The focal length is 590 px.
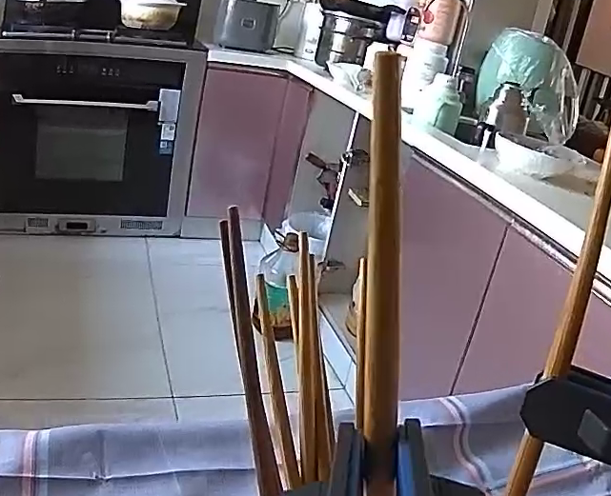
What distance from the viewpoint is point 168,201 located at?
2.33 metres

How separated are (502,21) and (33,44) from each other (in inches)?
64.00

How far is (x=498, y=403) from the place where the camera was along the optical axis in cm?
48.2

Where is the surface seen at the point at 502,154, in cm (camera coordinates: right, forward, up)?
(38.6, 110.8, 19.0)

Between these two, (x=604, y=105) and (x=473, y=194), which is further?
(x=604, y=105)

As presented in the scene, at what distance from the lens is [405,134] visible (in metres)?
1.35

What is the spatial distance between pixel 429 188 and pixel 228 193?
50.29 inches

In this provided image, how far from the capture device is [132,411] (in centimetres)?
143.9

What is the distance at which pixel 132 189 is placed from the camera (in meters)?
2.27

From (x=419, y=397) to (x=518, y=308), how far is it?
1.315 feet

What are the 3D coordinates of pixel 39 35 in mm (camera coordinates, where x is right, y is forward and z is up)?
(-1002, 1926, 794)

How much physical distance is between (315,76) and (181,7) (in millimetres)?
846

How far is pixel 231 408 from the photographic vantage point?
1524 mm

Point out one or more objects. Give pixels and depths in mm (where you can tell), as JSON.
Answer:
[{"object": "oven", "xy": [86, 141], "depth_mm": 2125}, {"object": "wooden chopstick", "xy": [383, 284]}]

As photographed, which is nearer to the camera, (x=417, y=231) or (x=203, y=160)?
(x=417, y=231)

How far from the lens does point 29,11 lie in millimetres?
1957

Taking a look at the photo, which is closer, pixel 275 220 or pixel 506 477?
pixel 506 477

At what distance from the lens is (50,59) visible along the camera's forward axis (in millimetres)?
1943
